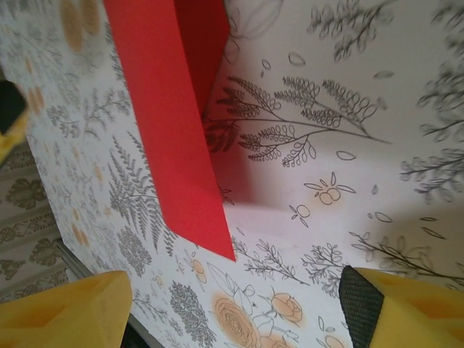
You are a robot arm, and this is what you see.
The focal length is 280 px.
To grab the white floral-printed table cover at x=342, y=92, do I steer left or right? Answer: It's right for the white floral-printed table cover at x=342, y=92.
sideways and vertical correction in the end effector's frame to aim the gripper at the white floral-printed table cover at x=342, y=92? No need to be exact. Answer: In the gripper's frame, pointing the fingers straight at the white floral-printed table cover at x=342, y=92 calls for a shift of 3 cm to the right and 6 cm up.
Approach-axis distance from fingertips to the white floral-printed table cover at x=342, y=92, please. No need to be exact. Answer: It's 2 cm.
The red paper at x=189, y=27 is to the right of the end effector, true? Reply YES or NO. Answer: NO.
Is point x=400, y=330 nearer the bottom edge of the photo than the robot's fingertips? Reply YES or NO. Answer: YES.
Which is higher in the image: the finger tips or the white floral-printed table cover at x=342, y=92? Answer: In the image, the white floral-printed table cover at x=342, y=92 appears higher than the finger tips.
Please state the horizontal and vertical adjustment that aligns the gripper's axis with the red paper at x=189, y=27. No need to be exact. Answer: To center the red paper at x=189, y=27 on the tool axis, the gripper moves 2 cm to the left and 8 cm up.
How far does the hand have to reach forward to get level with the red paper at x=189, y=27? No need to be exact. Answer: 6 cm or so.
